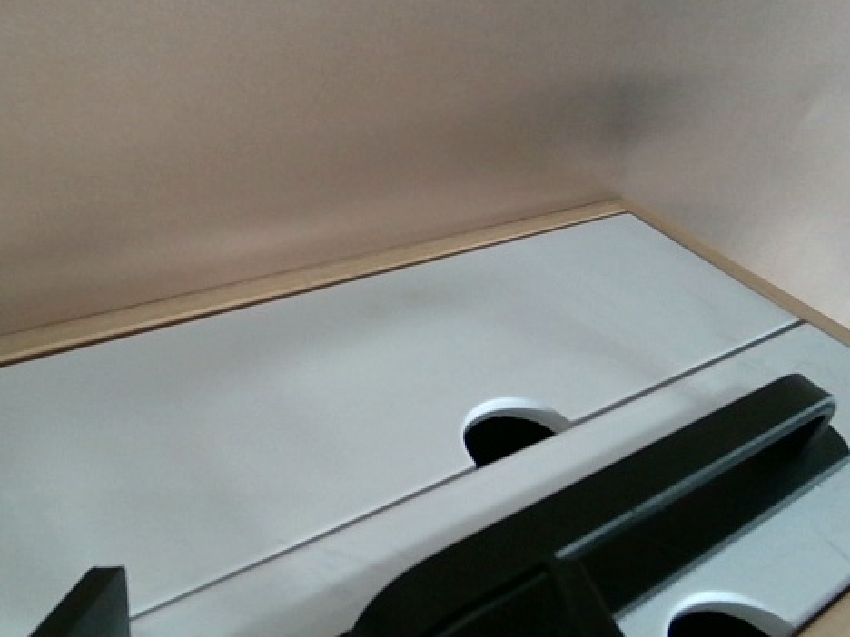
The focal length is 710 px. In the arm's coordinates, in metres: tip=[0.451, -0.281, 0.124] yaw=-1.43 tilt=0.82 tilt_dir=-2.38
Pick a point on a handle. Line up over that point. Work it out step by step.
Handle: pixel (614, 510)
Spot straight below the gripper: (339, 576)
Error right in the image ≈ 0.068 m
Error up in the image ≈ 0.000 m
Image right, in the arm's axes = (cos(yaw), sin(yaw)) = (cos(-1.43), sin(-1.43)) = (0.140, -0.990)
Image up, in the arm's axes = (-sin(yaw), cos(yaw)) = (0.990, 0.140)
Move = error right × image right + error up × image up = 0.068 × (0.140, -0.990) + 0.000 × (0.990, 0.140) = (0.010, -0.067) m
Target = tip + move = (0.451, -0.281) + (0.010, -0.067) = (0.461, -0.348) m
Length of the move = √(0.010² + (-0.067)²) = 0.068 m
Lined up before the move (within 0.02 m)? 0.068 ≥ 0.02, so no
